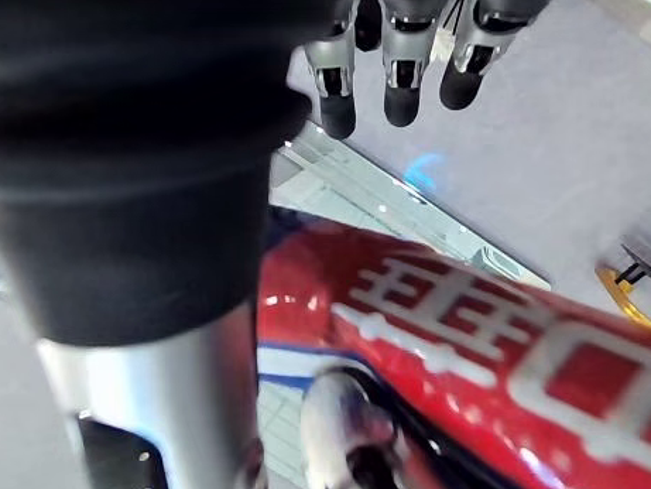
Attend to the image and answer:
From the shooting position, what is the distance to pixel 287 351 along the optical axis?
0.315ft

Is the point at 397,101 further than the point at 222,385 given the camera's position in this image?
Yes

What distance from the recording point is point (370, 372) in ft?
0.279

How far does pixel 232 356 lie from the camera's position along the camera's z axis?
0.209 ft

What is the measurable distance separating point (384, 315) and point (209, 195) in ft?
0.141

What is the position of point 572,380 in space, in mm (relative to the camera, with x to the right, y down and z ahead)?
(38, 21, 64)

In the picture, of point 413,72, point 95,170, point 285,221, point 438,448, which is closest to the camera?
point 95,170

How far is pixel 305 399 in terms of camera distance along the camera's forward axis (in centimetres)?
9.6

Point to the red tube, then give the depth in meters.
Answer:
[554,396], 0.064 meters

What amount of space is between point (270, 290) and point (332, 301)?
0.044ft

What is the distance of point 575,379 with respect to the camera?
2.52 inches

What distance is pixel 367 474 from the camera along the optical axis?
7.9cm

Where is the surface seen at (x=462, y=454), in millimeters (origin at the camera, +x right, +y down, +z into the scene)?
(24, 37, 75)

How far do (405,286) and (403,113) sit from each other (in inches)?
5.36

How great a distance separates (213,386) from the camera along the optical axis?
2.45 inches

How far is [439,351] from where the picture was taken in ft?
0.246

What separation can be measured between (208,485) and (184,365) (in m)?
0.021

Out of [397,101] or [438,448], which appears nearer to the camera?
[438,448]
